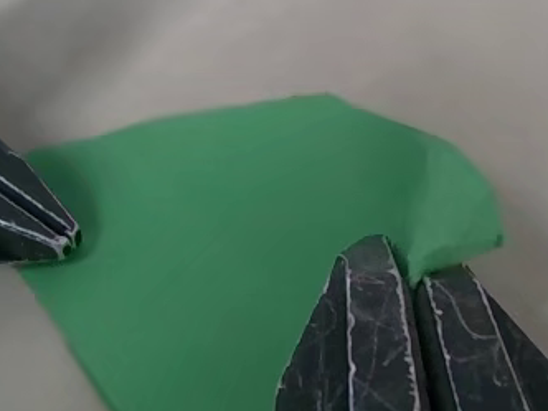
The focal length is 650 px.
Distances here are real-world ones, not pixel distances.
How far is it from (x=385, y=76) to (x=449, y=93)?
0.015 metres

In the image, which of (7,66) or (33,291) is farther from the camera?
(7,66)

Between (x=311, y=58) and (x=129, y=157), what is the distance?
0.045 metres

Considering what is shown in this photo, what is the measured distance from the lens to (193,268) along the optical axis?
0.115 meters

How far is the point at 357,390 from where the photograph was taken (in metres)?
0.063

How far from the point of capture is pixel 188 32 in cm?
16.3

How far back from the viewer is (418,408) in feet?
0.199

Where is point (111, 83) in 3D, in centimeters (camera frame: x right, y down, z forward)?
(-3.9, -3.0, 16.3)

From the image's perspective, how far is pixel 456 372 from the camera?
65 mm

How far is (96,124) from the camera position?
6.18 inches

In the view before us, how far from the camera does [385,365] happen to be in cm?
6.5

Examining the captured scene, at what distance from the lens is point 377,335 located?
0.226ft

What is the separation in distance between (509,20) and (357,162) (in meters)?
0.046

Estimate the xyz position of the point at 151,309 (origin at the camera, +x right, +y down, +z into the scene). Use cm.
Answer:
(-2.2, 1.9, 12.0)

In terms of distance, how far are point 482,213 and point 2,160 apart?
0.094 metres

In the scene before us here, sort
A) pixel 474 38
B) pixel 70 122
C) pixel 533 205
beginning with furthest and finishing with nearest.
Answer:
1. pixel 70 122
2. pixel 474 38
3. pixel 533 205

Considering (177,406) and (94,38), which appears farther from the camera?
(94,38)

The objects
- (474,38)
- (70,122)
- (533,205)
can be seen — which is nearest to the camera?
(533,205)

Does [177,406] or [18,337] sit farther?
[18,337]

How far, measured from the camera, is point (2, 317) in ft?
0.446

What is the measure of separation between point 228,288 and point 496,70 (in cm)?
6.4

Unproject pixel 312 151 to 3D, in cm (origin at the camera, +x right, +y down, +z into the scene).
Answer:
(0.7, -1.0, 11.8)
